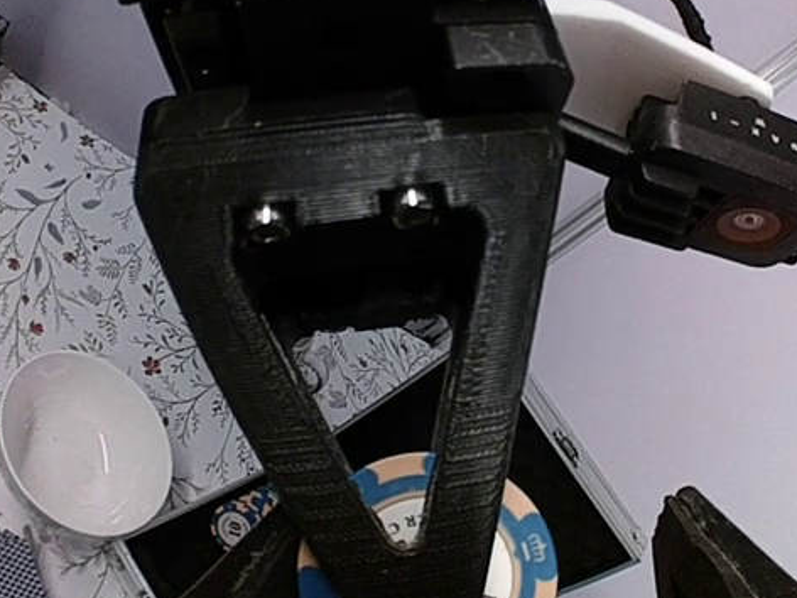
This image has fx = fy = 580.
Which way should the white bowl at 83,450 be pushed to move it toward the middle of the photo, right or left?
Right
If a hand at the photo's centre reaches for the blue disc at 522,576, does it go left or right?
Right
